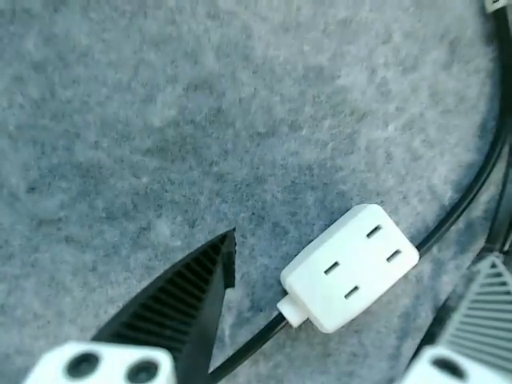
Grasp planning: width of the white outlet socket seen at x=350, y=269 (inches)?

roughly 1.3 in

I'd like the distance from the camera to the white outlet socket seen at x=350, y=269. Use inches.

roughly 5.4 in

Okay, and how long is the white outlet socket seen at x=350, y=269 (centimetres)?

roughly 5.7 cm

